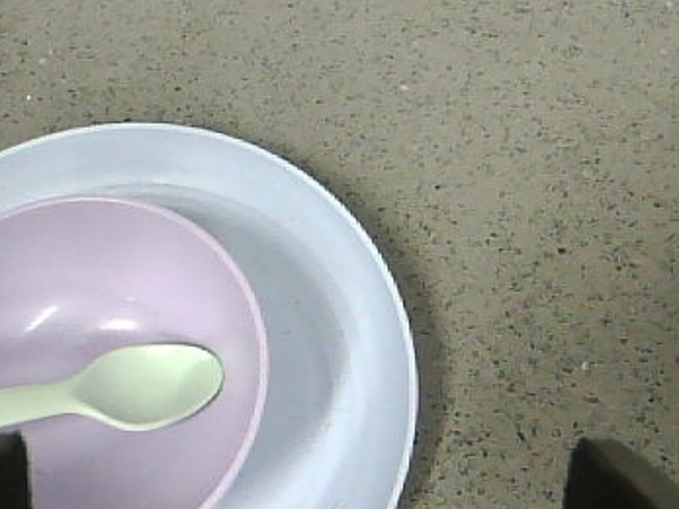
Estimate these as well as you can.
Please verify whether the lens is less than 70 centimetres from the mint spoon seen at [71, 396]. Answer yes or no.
yes
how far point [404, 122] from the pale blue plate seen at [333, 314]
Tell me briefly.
Straight line: 10.3 centimetres.
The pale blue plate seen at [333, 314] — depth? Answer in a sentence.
It's about 37.2 centimetres away.
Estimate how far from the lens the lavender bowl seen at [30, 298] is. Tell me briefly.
About 36.5 centimetres.
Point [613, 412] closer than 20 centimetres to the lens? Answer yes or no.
no
